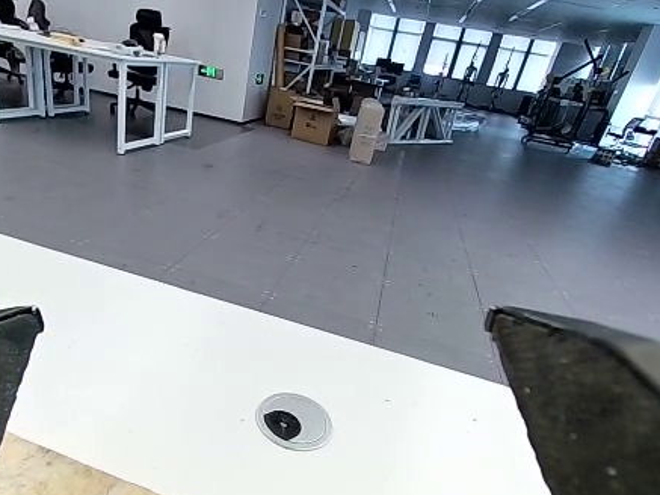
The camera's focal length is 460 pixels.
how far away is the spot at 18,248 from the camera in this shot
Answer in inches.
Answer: 18.4 inches
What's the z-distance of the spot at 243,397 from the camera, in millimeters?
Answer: 341 millimeters
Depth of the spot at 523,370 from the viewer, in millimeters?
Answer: 85 millimeters
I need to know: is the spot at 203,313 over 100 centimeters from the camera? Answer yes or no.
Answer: no
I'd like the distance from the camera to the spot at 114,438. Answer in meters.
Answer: 0.277 meters
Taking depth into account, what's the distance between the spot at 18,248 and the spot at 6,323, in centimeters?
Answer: 48.2 centimeters
